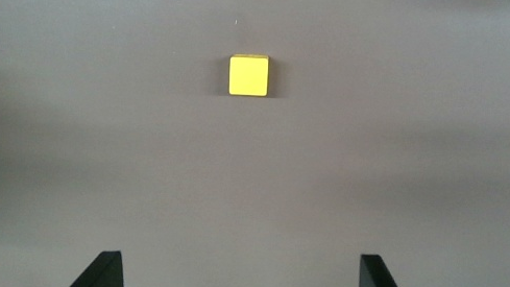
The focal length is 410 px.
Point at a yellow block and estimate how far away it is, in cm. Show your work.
Pixel: (249, 69)
Opposite edges: (248, 95), (249, 54)
Span in pixels = √((249 - 248)² + (95 - 54)²) = 41 px
Real span ≈ 5.3 cm
Distance from the camera = focal length · real span / span in pixels = 410 · 5.3 / 41 = 53.0 cm
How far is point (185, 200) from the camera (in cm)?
62.6
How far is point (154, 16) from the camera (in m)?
0.56
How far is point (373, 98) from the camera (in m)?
0.58
